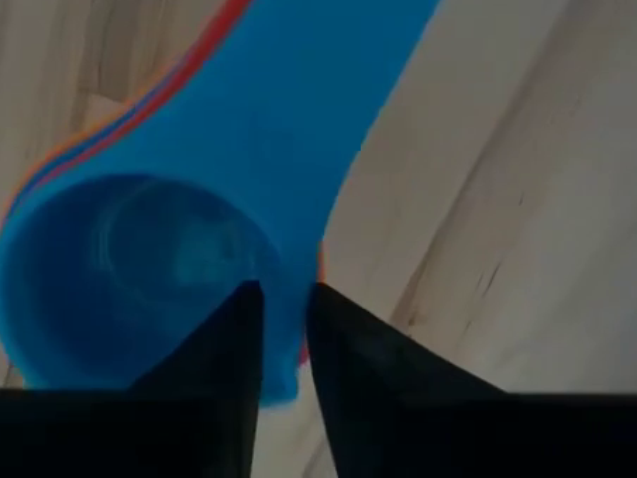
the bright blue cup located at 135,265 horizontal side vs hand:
Left
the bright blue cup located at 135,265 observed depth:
0.14 meters
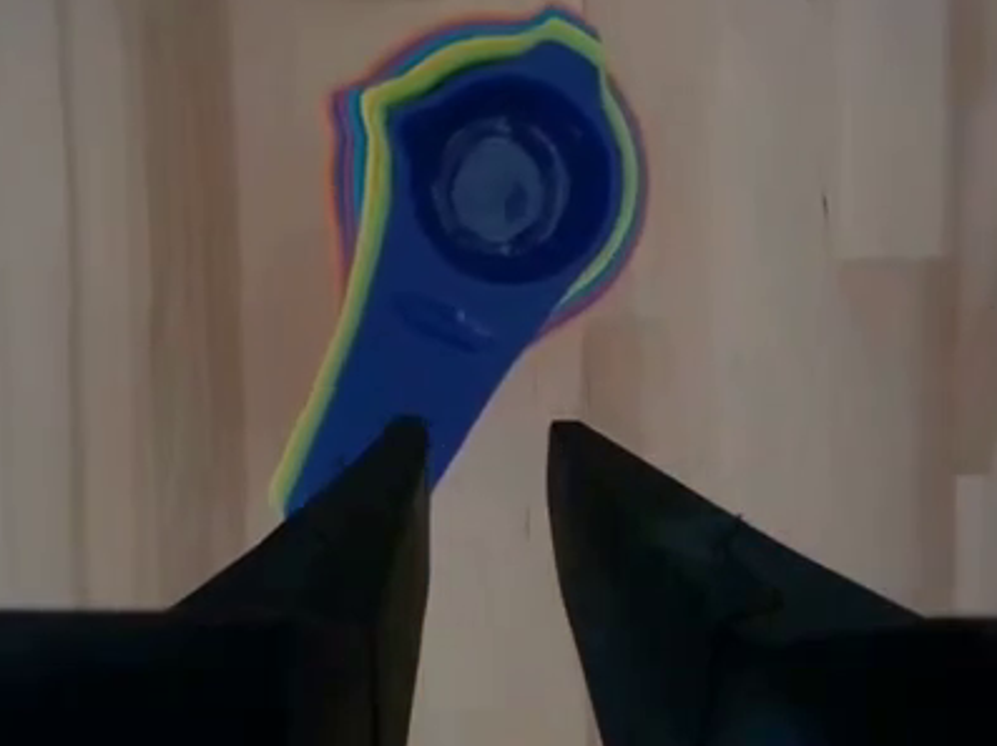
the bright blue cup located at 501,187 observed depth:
0.20 meters
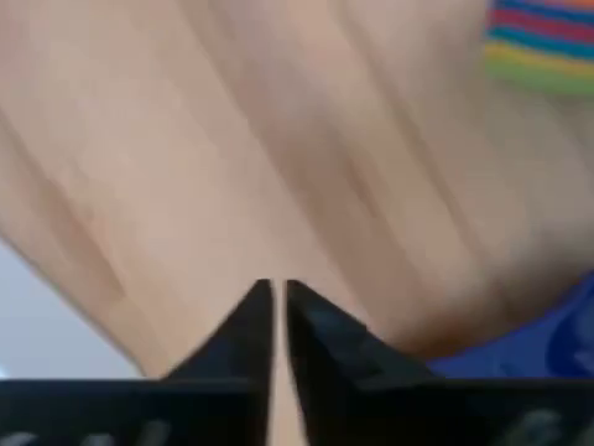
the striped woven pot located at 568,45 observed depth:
0.12 meters
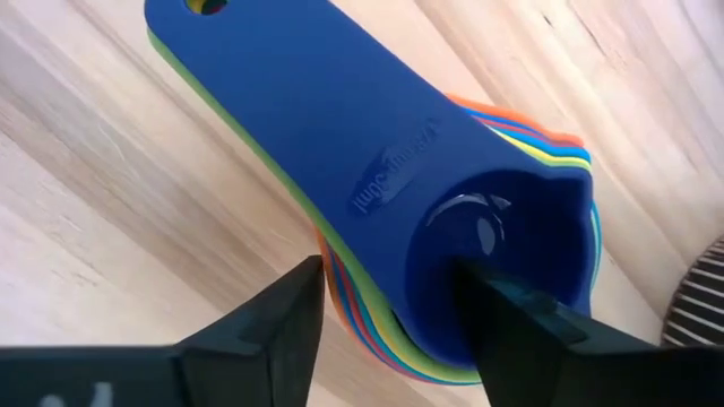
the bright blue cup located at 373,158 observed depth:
0.07 meters
